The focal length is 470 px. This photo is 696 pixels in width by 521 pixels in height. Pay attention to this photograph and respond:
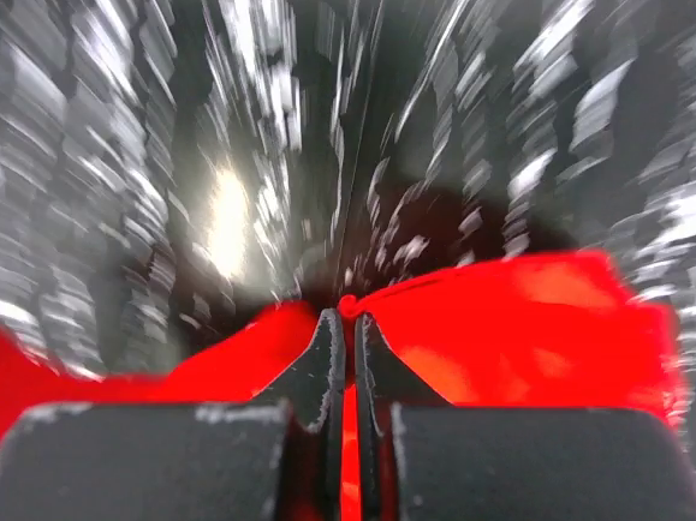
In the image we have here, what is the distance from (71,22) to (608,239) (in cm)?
41.8

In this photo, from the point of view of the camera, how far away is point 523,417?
0.110ft

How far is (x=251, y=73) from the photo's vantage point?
0.33m

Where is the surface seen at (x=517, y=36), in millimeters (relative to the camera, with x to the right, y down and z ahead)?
(115, -152, 315)

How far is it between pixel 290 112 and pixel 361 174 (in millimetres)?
67

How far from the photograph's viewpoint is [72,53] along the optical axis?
0.34 metres

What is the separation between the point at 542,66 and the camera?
31.9cm

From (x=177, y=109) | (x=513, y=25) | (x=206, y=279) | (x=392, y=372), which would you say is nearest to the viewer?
(x=392, y=372)

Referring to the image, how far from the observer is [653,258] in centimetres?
34.6

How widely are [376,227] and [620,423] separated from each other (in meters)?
0.32

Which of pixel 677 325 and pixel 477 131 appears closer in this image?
pixel 477 131

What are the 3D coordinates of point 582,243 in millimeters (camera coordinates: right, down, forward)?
(175, -13, 346)

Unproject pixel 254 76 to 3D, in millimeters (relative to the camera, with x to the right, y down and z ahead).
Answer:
(-66, -130, 333)

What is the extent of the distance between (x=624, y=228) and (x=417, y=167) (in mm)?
160

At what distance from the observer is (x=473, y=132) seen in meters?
0.33

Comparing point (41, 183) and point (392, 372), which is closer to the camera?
point (392, 372)

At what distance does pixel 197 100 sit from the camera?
33.9 centimetres

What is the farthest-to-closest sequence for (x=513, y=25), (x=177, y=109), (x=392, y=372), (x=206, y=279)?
(x=206, y=279) → (x=177, y=109) → (x=513, y=25) → (x=392, y=372)

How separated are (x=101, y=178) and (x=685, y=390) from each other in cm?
48.8

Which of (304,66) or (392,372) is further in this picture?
(304,66)

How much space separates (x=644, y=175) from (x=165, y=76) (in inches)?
13.82

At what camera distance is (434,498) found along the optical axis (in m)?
0.03

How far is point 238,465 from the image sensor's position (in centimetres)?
3.2
